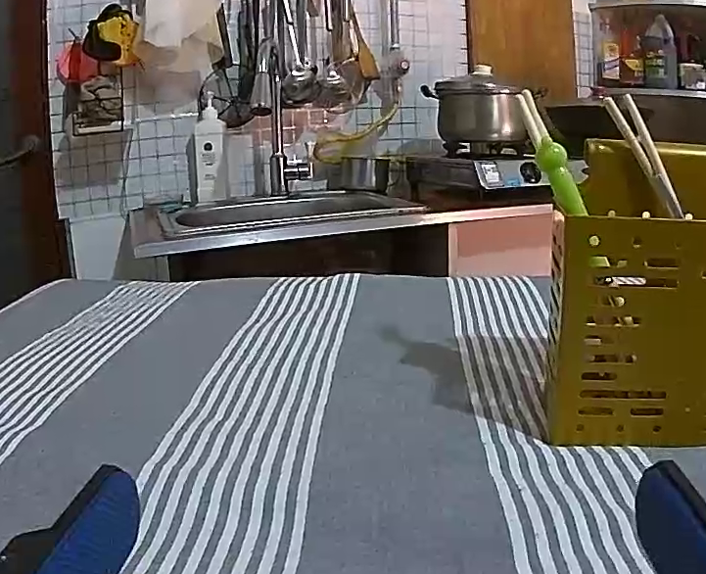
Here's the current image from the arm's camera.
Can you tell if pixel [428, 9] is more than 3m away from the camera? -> No
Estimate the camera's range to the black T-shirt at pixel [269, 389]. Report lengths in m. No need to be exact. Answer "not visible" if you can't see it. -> not visible
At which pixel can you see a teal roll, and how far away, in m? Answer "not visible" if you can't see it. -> not visible
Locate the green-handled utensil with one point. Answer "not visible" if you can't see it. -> [558, 173]
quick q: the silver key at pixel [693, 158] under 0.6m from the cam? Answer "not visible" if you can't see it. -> not visible
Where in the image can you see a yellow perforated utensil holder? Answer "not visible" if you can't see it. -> [683, 340]
